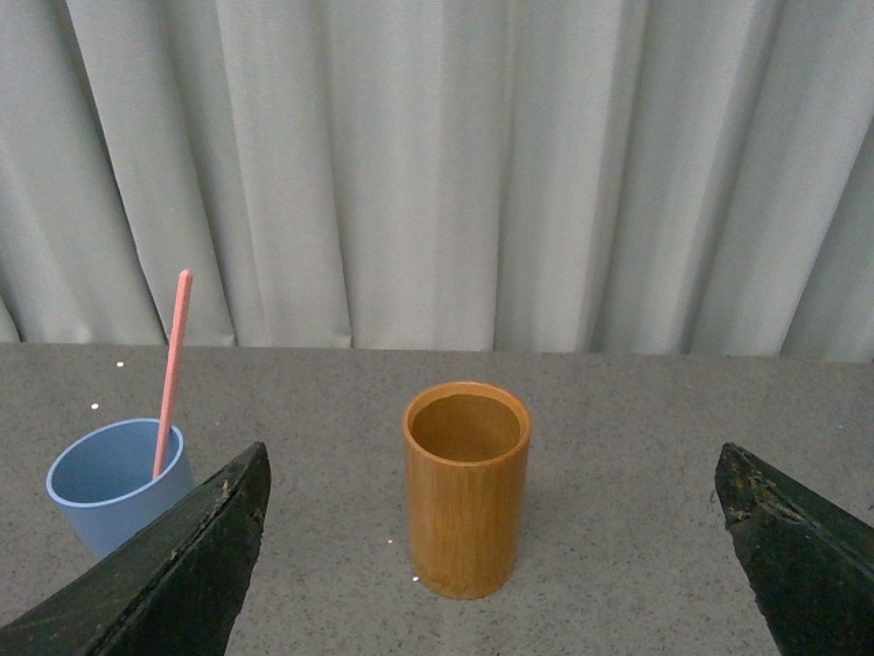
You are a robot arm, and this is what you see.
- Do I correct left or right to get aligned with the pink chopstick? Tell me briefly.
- Left, as far as I can tell.
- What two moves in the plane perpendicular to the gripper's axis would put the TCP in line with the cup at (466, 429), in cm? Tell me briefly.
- Shift 1.1 centimetres to the right and 17.5 centimetres down.
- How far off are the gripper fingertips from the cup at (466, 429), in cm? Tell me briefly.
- The fingertips are 27.9 centimetres from the cup at (466, 429).
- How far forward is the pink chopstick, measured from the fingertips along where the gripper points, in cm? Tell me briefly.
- Estimated 24.7 centimetres.
